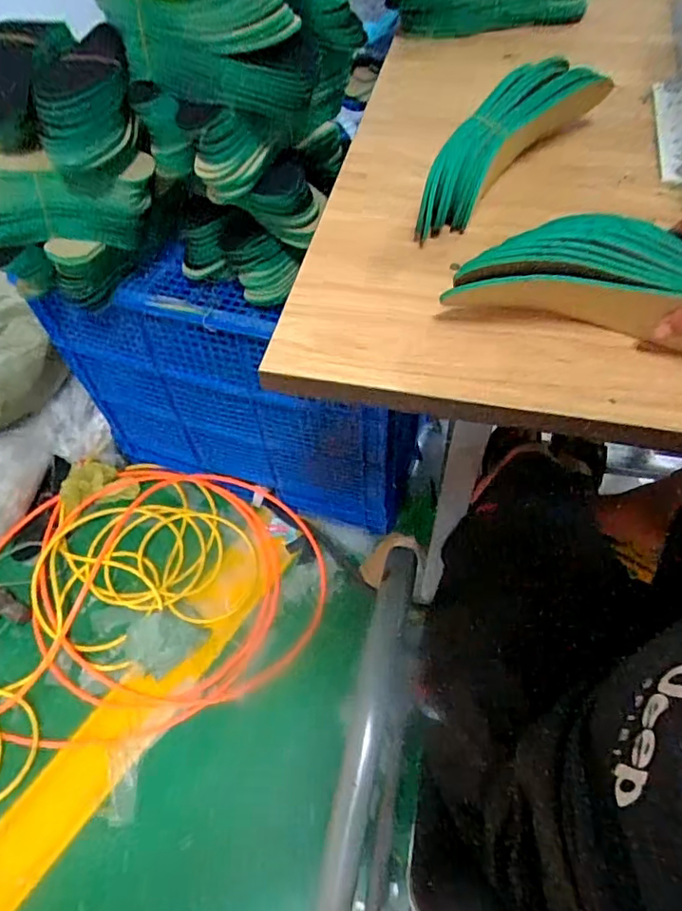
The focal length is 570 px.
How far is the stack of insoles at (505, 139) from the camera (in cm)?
55.5
